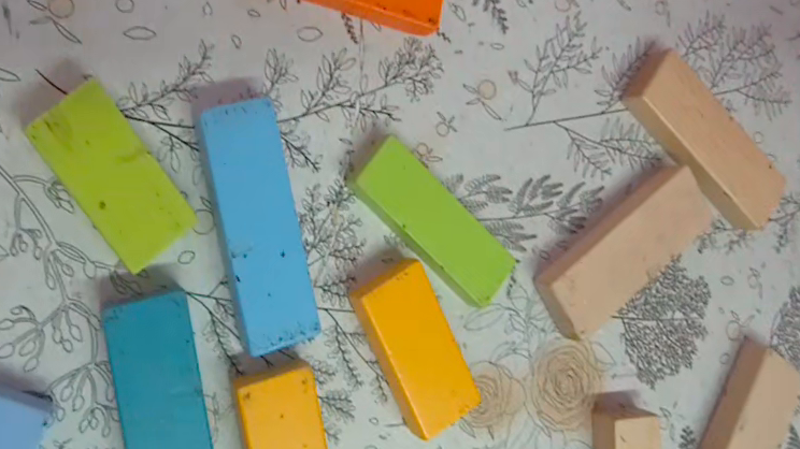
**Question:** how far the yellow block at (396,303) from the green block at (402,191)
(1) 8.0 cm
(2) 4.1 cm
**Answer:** (2) 4.1 cm

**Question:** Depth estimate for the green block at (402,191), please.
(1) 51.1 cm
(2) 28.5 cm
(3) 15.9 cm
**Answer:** (2) 28.5 cm

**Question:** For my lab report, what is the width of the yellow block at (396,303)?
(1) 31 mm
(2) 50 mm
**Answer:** (1) 31 mm

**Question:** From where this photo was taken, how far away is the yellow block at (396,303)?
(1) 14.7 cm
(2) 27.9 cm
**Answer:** (2) 27.9 cm

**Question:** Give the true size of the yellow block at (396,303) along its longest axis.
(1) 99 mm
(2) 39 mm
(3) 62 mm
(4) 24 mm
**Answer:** (3) 62 mm

